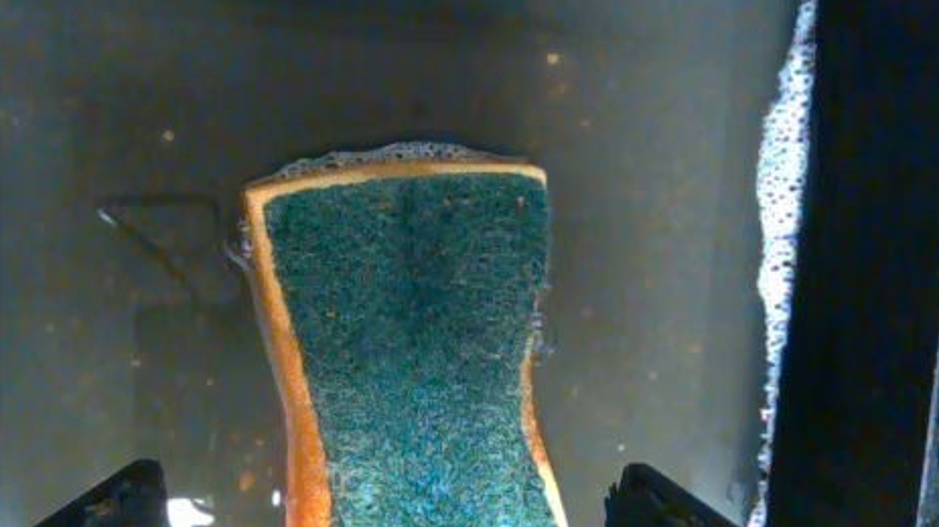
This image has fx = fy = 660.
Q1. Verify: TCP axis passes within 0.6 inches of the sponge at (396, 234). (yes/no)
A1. no

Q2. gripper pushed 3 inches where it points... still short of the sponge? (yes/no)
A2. no

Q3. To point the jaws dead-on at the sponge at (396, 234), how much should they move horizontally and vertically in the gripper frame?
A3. right 0.1 inches, then up 1.1 inches

